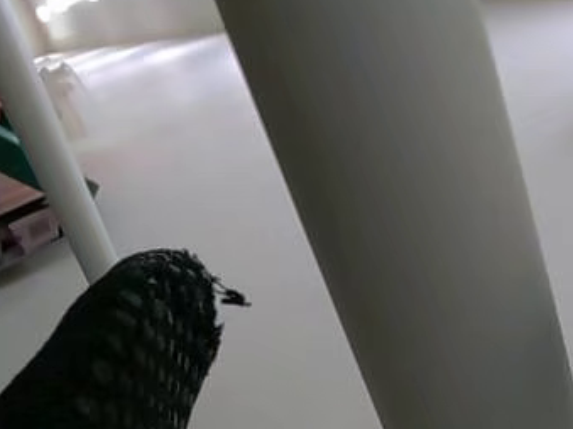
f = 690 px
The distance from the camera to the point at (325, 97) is 7.5 centimetres.
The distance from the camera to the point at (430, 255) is 8.3 centimetres.
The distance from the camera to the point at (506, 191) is 8.4 centimetres.
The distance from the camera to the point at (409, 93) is 7.3 centimetres.
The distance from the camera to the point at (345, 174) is 8.0 centimetres.
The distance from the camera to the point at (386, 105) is 7.3 centimetres.
